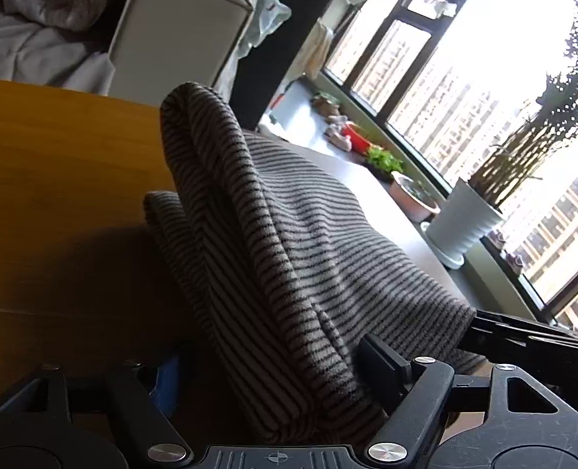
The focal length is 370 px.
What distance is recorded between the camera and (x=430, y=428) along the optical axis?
0.224ft

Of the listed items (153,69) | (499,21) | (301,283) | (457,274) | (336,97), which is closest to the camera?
(301,283)

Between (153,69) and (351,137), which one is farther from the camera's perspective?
(351,137)

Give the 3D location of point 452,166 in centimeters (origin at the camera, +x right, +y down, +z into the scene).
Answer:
(116.0, -48.9, 245.3)

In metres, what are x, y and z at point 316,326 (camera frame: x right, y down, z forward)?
(0.010, 0.031, 0.126)

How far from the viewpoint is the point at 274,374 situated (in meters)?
0.124

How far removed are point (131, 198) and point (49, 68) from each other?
1.869 feet

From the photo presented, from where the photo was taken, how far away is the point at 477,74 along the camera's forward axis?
7.487ft

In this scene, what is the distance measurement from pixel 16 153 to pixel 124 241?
0.385ft

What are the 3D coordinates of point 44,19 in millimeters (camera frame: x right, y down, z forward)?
(-521, -478, 581)

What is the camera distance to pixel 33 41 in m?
0.549

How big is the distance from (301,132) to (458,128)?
1139 mm

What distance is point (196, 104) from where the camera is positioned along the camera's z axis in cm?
15.1

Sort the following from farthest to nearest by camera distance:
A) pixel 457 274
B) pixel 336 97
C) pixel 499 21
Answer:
pixel 336 97 > pixel 499 21 > pixel 457 274

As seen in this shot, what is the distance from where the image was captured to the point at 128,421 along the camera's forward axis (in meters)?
0.068

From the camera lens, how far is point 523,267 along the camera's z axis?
71.27 inches

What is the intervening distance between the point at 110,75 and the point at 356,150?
217.0 centimetres

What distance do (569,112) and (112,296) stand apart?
2.058 metres

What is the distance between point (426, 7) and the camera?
265.8 centimetres

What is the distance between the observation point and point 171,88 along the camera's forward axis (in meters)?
0.715

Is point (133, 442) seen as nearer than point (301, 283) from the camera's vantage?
Yes

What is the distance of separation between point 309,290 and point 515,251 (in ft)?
7.099

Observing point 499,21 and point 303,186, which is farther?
point 499,21
